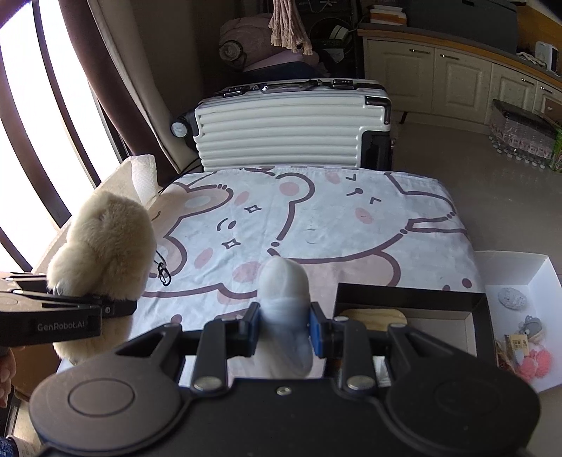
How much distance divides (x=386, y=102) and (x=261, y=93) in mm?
290

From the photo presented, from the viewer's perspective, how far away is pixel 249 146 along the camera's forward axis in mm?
609

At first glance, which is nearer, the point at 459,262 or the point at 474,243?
the point at 459,262

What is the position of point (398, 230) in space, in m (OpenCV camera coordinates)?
(0.202, -0.024, 0.443)

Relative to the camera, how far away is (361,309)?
319mm

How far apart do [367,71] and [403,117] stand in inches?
12.48

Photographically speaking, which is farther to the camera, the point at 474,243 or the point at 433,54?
the point at 433,54

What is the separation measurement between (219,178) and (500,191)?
1015 millimetres

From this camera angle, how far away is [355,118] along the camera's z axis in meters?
0.506

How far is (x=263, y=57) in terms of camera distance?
670 millimetres

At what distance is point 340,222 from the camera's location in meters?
0.475

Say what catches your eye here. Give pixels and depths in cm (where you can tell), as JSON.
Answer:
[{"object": "toy", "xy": [105, 246], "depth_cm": 16.0}, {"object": "white ribbed suitcase", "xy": [291, 126], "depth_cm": 55.2}, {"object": "open black box", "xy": [410, 302], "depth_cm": 29.9}, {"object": "white box", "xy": [519, 274]}]

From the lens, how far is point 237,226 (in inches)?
19.82

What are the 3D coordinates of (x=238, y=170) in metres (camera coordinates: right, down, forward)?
(-0.123, -0.186, 0.643)

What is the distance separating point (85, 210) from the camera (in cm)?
16.3

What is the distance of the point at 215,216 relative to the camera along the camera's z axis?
540 millimetres

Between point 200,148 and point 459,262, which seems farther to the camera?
point 200,148

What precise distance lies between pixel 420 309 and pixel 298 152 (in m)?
0.448
